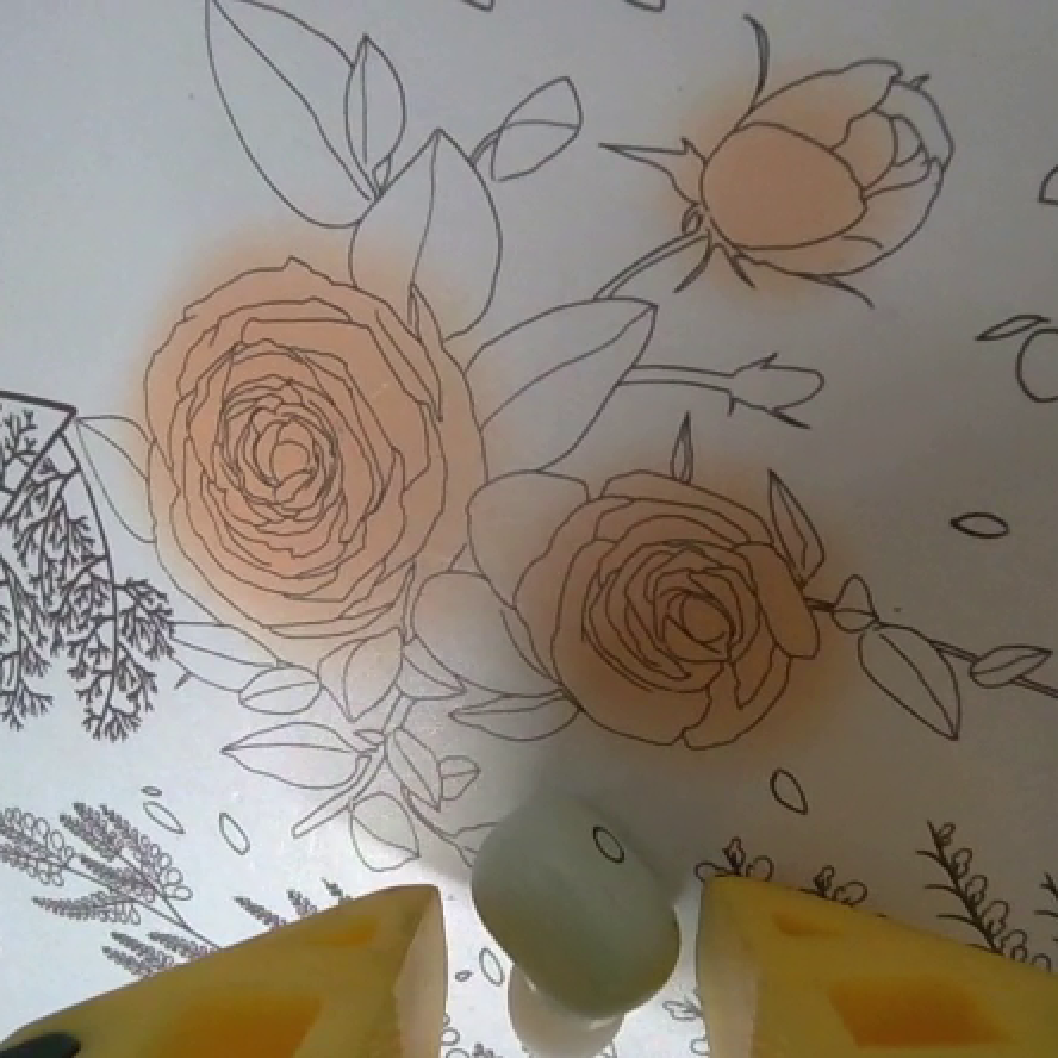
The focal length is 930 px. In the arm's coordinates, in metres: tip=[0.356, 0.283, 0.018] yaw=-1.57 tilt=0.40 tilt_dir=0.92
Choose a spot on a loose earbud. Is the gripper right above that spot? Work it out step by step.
Loose earbud: at (575, 913)
Going straight down, the gripper lands at: (576, 925)
Error right in the image: about 0.002 m
Error up in the image: about 0.005 m
Image right, in the arm's axes = (cos(yaw), sin(yaw)) = (cos(-1.57), sin(-1.57)) = (0.001, -1.000)
Image up, in the arm's axes = (-sin(yaw), cos(yaw)) = (1.000, 0.001)
Move = error right * image right + error up * image up = 0.002 * (0.001, -1.000) + 0.005 * (1.000, 0.001) = (0.005, -0.002) m
New position = tip + move = (0.356, 0.283) + (0.005, -0.002) = (0.361, 0.281) m
Distance to move = sqrt(0.005^2 + (-0.002)^2) = 0.005 m
Lined up (within 0.02 m)? 0.005 < 0.02, so yes
